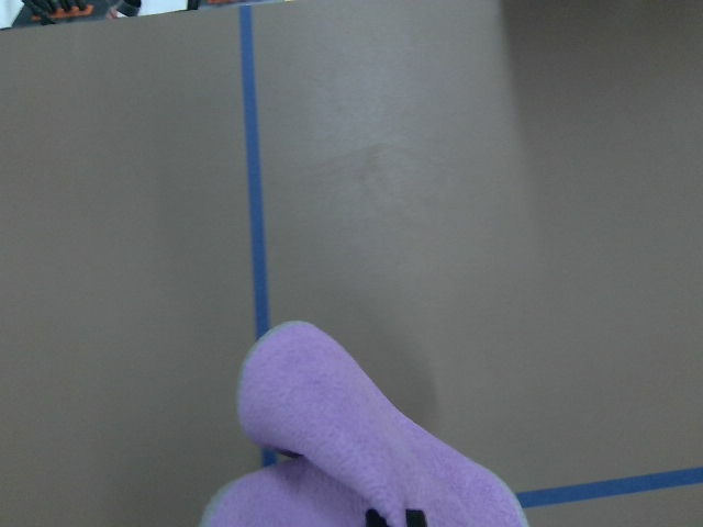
(1) Tell me the distance from the viewpoint to the spot at pixel (472,73). No need to be exact.
Solution: 399 mm.
(2) Give an estimate of the distance between the spot at pixel (566,435) and the spot at pixel (476,136). No need to be exact.
Solution: 222 mm.
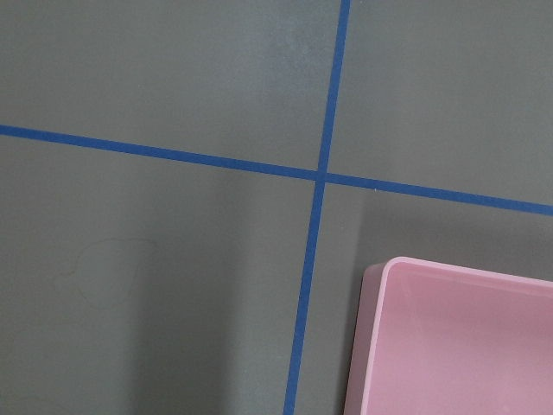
(3) Tell me the distance from the viewpoint to the spot at pixel (231,67). No need to be exact.
Solution: 421 mm.
(4) Give an estimate of the distance between the spot at pixel (417,166) and the spot at pixel (417,363). No need to be exact.
Solution: 196 mm.
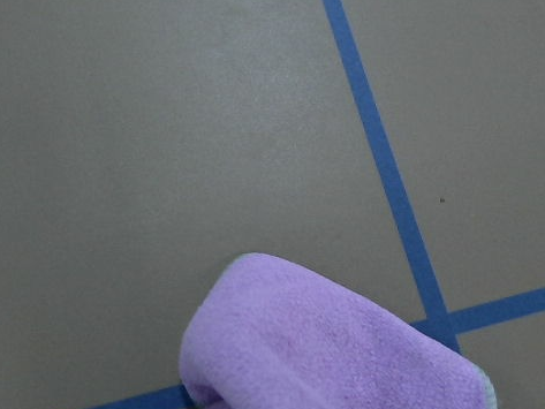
(5) Tell me the distance from the viewpoint to the spot at pixel (165,16). No need to be exact.
Solution: 286 mm.
(6) Give an estimate of the distance between the spot at pixel (12,181) and the spot at pixel (527,23). No need to be exact.
Solution: 284 mm.
